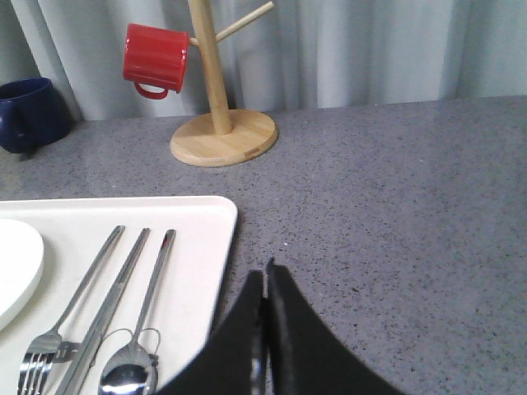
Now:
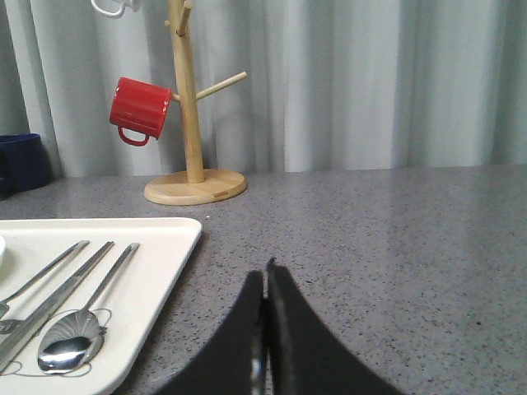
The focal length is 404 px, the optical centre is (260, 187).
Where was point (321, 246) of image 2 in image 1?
[365, 234]
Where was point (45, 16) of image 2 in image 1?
out of view
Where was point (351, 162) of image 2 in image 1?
[392, 92]
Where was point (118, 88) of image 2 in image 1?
[128, 39]
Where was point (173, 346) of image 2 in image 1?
hidden
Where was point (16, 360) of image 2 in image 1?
out of view
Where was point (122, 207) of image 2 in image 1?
[150, 171]
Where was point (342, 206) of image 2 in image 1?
[386, 168]
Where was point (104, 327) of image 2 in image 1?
[156, 356]
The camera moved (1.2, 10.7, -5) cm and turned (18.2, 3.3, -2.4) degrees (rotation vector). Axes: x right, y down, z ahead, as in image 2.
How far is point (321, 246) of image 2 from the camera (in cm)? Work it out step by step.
Same point in image 1: (365, 234)
Lens distortion: small
Corrected for the turn = (365, 234) rotated by (-18.2, -3.3, 2.4) degrees = (344, 377)
Shift in y = 377 - 246 = 131 px
Pixels from centre = 377 - 187 = 190 px
Depth = (focal length * move down - pixels from centre * move ahead) / shift = (404 * 10.7 - 190 * (-5)) / 131 = (4322.8 - (-950)) / 131 = 5272.8 / 131 = 40.3 cm
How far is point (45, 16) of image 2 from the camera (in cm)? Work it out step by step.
Same point in image 1: out of view, so can't triangulate
Depth by eye ~ 63.0 cm
